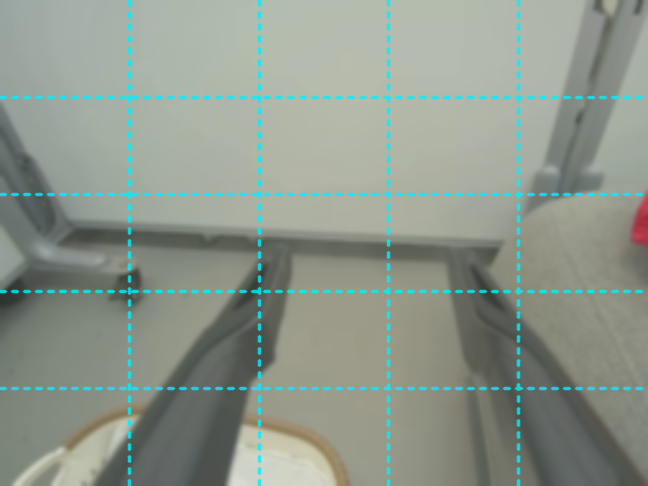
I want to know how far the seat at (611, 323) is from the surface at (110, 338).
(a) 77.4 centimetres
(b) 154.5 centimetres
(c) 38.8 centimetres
a
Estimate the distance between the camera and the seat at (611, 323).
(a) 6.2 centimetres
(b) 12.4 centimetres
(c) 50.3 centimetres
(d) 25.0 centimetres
d
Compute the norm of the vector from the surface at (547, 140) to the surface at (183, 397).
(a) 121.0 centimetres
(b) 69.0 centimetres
b
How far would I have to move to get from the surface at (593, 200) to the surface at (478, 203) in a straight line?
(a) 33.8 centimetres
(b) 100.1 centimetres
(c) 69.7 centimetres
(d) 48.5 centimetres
a
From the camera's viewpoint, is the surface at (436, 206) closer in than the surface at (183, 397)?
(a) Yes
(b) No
b
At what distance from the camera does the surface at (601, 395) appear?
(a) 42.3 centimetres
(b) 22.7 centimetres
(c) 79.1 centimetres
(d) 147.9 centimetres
b
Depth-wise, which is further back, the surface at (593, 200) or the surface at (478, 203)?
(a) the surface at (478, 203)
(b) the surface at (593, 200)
a
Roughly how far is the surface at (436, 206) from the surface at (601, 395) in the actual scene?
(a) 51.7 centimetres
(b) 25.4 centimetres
a
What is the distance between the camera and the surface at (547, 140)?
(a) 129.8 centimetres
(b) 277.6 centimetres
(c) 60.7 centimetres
c
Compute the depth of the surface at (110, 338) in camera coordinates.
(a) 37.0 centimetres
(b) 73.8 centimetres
b
